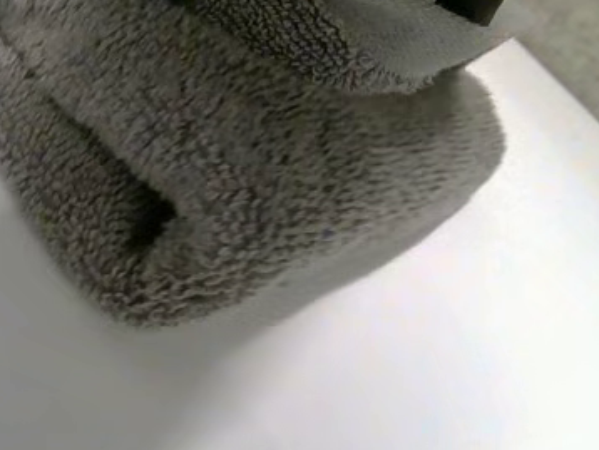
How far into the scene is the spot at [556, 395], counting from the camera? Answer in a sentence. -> The depth of the spot at [556, 395] is 26.4 centimetres.
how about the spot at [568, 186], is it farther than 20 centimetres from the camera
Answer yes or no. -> yes
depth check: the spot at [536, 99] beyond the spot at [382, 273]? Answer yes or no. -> yes
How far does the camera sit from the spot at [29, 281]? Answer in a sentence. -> The spot at [29, 281] appears at a camera distance of 14.8 centimetres.
